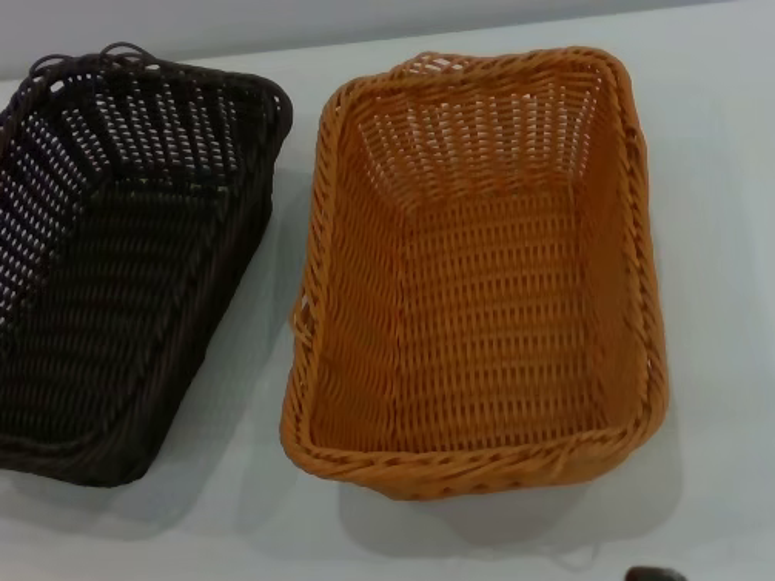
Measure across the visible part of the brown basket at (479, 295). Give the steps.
Actual size ≈ 19.0 cm
Edge pixels: (302, 280), (655, 269)
Apparent size = √((655 - 302)² + (280 - 269)²) = 353 px
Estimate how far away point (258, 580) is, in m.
0.519
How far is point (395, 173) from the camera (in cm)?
62.0
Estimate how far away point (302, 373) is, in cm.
48.4
